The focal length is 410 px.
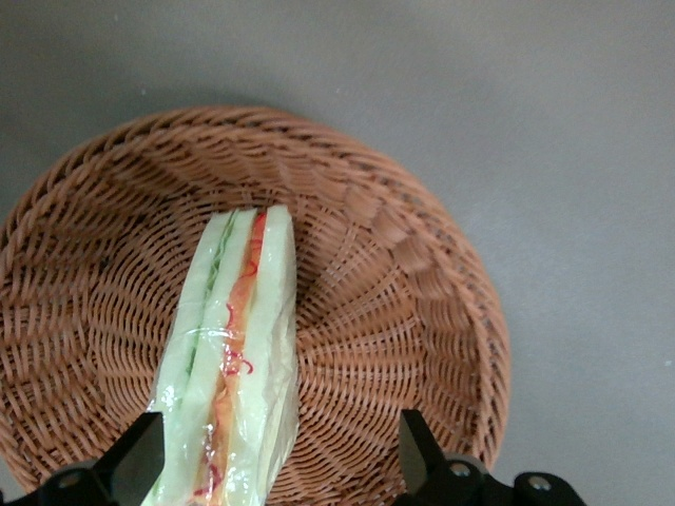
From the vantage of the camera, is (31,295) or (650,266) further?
(650,266)

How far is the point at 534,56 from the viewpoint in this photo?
23.1cm

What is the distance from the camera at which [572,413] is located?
273mm

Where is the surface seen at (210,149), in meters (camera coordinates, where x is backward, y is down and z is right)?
(-0.205, -0.055, -0.065)

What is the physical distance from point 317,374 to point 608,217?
202 mm

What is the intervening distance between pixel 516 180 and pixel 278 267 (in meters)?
0.15

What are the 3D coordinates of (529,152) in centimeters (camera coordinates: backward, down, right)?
(-24.1, -6.3, 11.2)

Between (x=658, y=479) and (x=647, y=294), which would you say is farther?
(x=658, y=479)

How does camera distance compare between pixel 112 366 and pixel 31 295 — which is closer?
pixel 31 295

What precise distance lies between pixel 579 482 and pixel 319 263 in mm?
239

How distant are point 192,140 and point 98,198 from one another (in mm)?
66

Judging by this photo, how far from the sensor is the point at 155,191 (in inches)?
9.14

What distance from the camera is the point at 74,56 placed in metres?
0.24

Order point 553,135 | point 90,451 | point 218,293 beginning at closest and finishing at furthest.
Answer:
1. point 218,293
2. point 553,135
3. point 90,451

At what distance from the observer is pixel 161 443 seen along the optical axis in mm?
140

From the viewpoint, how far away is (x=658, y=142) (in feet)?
0.78

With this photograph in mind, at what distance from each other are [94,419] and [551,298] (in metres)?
0.31

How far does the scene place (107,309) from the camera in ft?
0.85

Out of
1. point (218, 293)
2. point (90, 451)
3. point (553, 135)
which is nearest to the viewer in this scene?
point (218, 293)

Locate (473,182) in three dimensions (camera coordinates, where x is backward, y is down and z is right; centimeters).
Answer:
(-24.6, -4.5, 8.0)

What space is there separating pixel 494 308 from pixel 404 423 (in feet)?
0.29

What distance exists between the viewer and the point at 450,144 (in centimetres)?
24.2

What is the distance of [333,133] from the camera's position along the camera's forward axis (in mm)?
189
